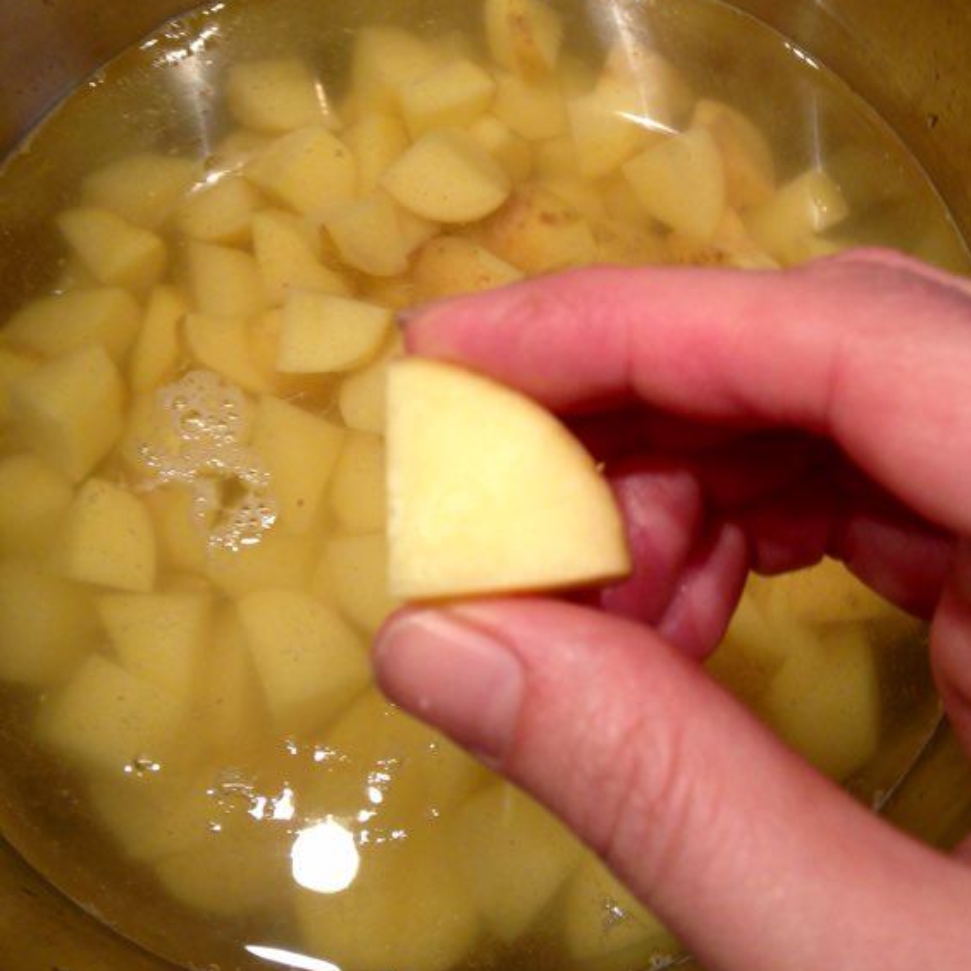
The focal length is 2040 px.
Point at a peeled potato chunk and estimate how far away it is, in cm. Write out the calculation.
Position in the image: (489, 491)
Opposite edges: (388, 402), (612, 579)
Size in pixels = sqrt((612 - 388)^2 + (579 - 402)^2) = 285 px
True size ≈ 2.8 cm
Depth = focal length * true size / size in pixels = 2040 * 2.8 / 285 = 20.0 cm
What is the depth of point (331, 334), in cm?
29.5
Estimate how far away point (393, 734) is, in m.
0.274
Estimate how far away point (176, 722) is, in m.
0.273
